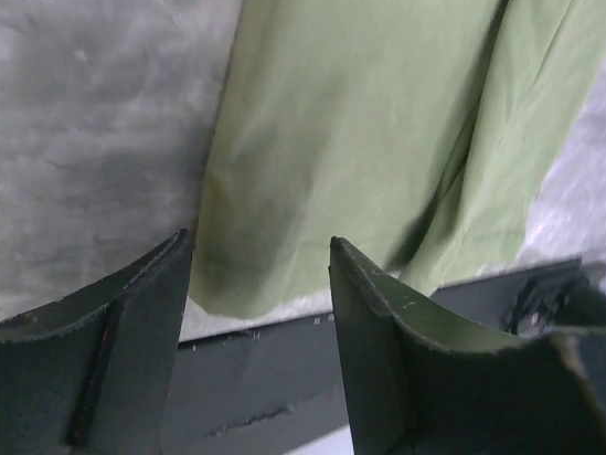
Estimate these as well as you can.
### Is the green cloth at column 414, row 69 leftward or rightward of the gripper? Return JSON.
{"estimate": "right"}

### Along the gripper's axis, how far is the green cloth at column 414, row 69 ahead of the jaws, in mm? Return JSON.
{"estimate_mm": 81}

